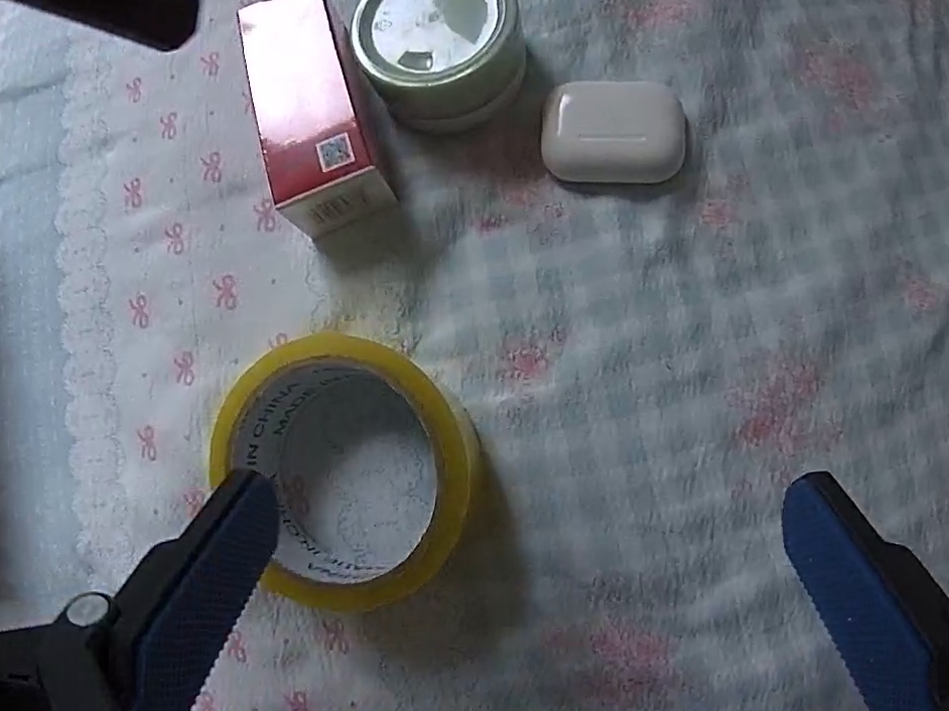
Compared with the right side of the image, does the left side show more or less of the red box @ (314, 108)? more
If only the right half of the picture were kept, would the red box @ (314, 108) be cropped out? yes
